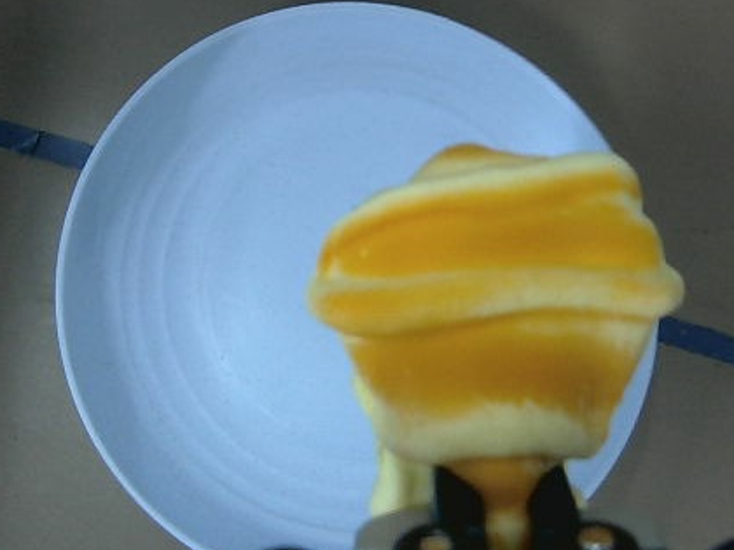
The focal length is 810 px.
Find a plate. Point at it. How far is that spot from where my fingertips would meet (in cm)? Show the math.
Where the fingertips would meet: at (491, 475), depth ≈ 16.0 cm
Plate: at (212, 393), depth ≈ 29.7 cm
Forward = object depth - fingertip depth = 29.7 - 16.0 = 13.7 cm
Right of the fingertips ≈ -9.2 cm
Down from the fingertips ≈ 1.9 cm
Total distance = √(forward² + right² + down²) = √(13.7² + (-9.2)² + 1.9²) = 16.6 cm
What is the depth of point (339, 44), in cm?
27.3
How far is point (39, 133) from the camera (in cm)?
29.8
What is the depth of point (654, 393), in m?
0.29
